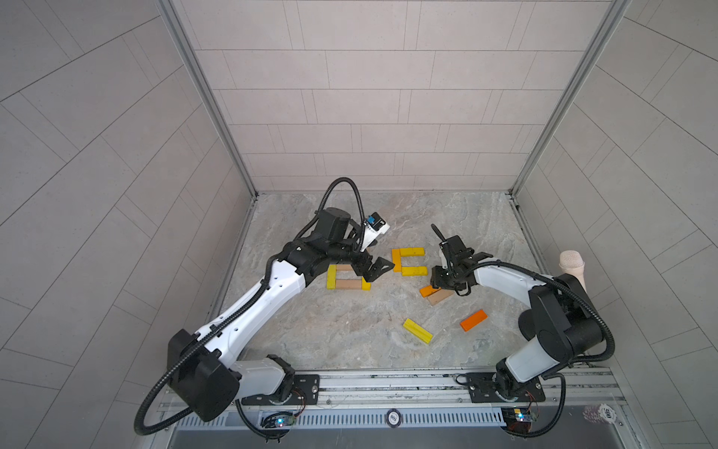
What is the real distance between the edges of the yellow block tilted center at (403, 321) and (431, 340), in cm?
9.5
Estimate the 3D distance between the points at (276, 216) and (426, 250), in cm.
62.6
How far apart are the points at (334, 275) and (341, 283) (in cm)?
3.7
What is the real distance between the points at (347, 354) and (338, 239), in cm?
42.0
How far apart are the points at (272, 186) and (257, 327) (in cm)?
86.7
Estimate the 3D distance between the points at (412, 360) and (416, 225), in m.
0.500
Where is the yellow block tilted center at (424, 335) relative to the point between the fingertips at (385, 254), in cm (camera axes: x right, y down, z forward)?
12.0, 25.4, 8.9
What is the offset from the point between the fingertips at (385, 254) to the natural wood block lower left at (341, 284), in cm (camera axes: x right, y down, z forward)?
-14.0, 13.2, 21.3
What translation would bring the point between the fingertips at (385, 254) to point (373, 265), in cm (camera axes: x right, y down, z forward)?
-3.3, 1.3, -9.1
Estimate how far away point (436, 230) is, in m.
0.818
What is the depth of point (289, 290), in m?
0.497
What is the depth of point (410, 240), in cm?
107.7
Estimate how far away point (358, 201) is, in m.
0.623
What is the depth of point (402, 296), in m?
0.923
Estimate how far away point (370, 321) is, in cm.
87.2
